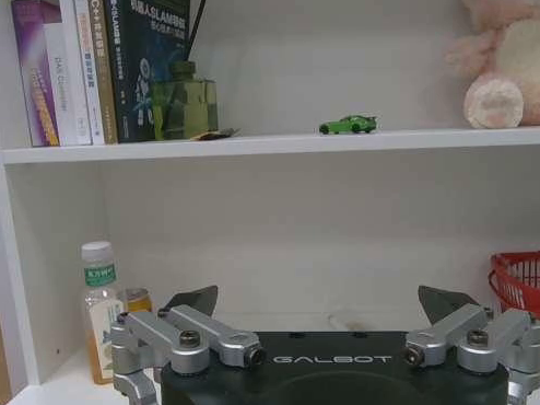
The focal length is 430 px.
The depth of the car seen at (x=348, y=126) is 577 mm.
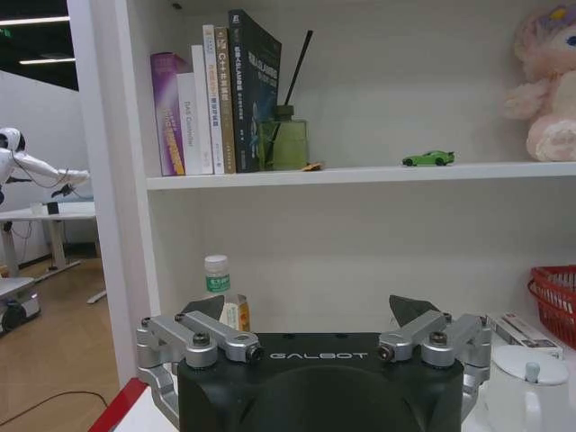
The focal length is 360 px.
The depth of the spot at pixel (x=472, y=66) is 707 mm.
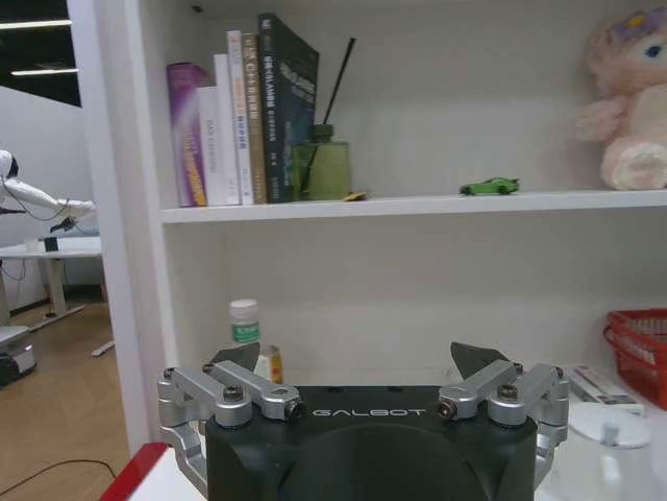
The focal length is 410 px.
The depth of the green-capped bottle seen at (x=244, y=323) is 598 mm.
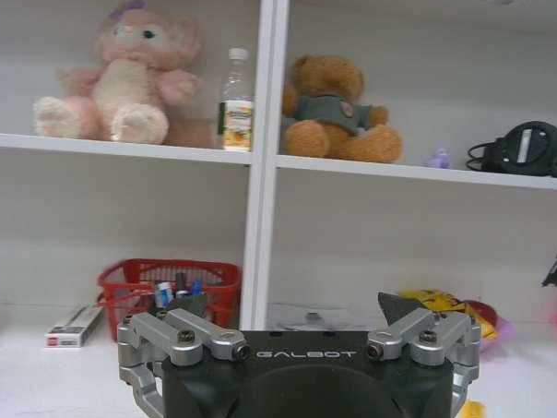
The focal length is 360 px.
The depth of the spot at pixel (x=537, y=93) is 827 mm.
